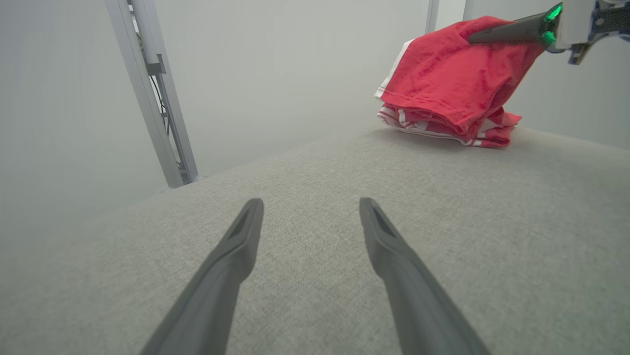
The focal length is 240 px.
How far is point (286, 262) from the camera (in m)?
0.142
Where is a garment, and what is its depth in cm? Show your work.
Position in the image: (453, 89)
Edges: (394, 62), (516, 89)
Size in pixels = sqrt((516 - 394)^2 + (89 - 62)^2) = 125 px
Physical size ≈ 15.0 cm
Distance from the camera = focal length * physical size / size in pixels = 240 * 15.0 / 125 = 28.8 cm
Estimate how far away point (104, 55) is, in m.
0.382
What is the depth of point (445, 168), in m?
0.247
